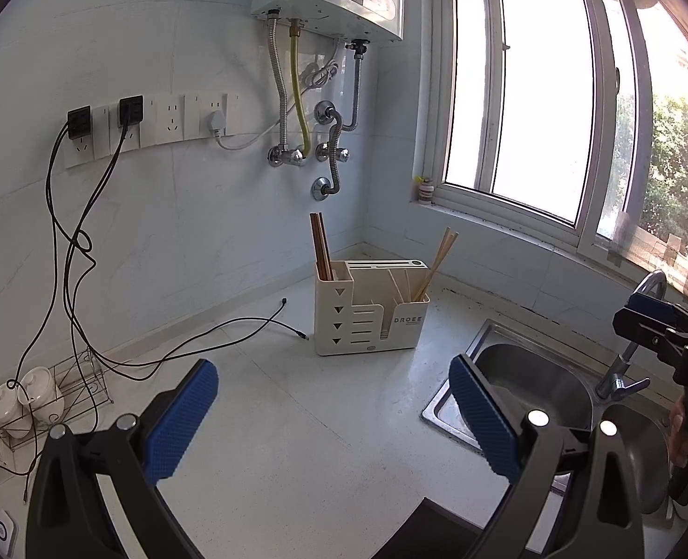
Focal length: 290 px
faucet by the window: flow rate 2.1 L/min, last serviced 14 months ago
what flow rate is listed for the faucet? The faucet's flow rate is listed as 2.1 L/min.
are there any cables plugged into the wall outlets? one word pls Yes
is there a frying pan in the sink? No, no frying pan there.
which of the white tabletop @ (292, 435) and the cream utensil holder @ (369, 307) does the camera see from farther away the cream utensil holder
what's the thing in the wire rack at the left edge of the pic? Those are white cups or mugs sitting in the rack.
